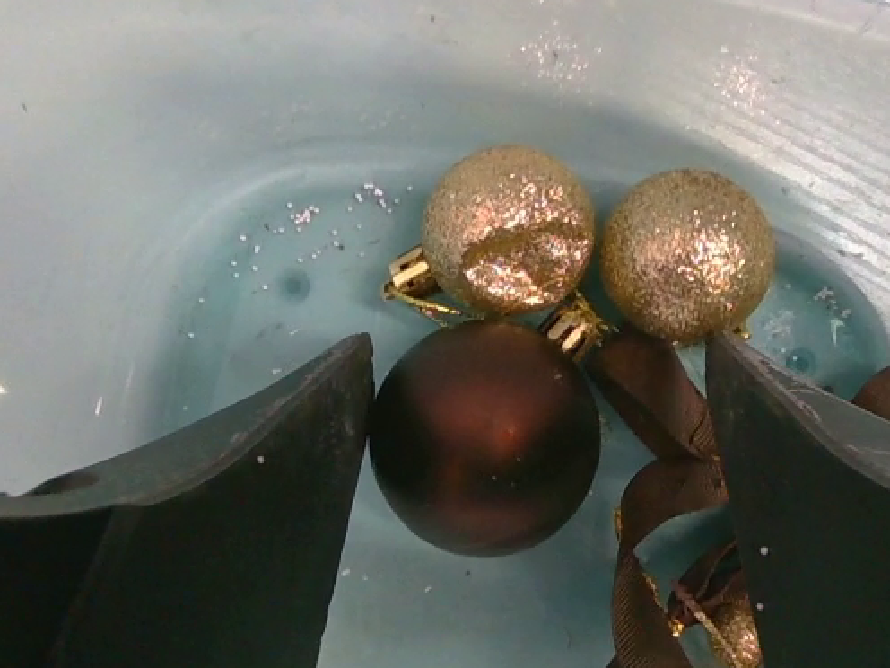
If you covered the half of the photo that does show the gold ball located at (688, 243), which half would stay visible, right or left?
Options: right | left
left

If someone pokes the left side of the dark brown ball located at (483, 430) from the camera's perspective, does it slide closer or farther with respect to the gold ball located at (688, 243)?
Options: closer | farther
closer

